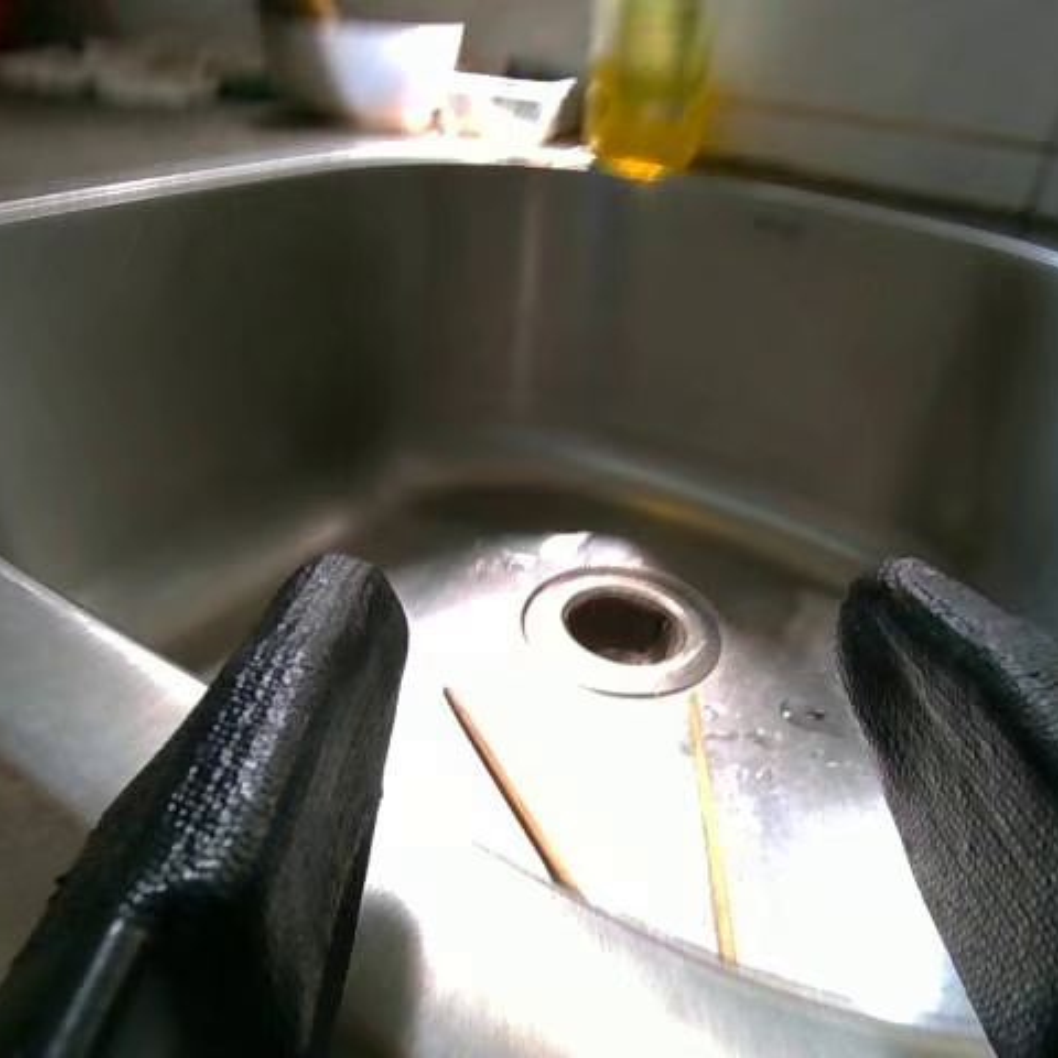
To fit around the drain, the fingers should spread 10.3 cm.
